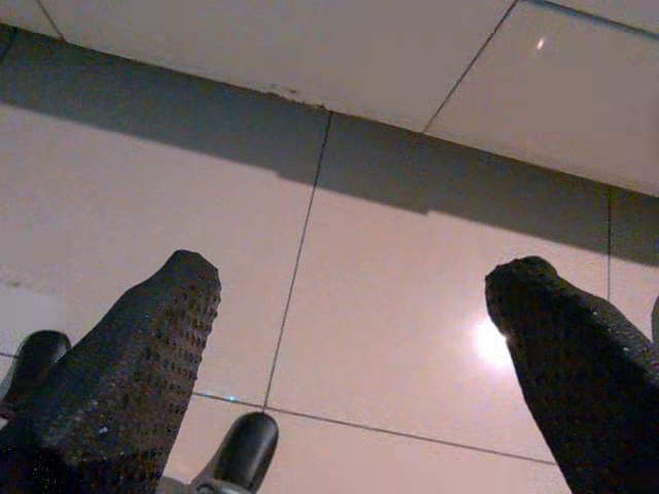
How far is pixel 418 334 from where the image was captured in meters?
0.679

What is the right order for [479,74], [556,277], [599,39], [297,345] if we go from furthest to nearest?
[297,345]
[479,74]
[599,39]
[556,277]

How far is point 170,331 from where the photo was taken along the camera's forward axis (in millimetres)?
73

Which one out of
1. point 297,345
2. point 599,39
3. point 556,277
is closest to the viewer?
point 556,277

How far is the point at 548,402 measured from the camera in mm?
79

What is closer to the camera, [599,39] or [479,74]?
[599,39]

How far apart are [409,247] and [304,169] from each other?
230 millimetres

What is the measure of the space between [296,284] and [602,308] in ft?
2.014

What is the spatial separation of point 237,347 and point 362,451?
0.810 feet

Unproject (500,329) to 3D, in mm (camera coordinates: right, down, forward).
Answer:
(41, 21, 98)

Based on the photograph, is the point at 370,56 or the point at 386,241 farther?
the point at 386,241

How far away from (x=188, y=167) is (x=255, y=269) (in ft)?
0.693

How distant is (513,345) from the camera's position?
92 mm

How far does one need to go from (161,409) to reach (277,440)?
0.587 meters

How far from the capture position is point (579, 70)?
0.503 m

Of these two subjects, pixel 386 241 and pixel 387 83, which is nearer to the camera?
pixel 387 83

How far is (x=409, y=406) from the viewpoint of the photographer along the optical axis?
2.117 feet

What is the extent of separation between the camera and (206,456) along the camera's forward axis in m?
0.588

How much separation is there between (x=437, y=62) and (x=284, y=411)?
540 millimetres

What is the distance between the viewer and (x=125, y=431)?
0.060 meters

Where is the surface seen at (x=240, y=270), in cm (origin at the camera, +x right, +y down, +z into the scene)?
(-14.2, 4.7, 66.8)

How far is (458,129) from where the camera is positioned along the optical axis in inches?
26.65

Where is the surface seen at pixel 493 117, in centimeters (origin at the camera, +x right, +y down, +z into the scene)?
(25.2, -18.7, 62.5)
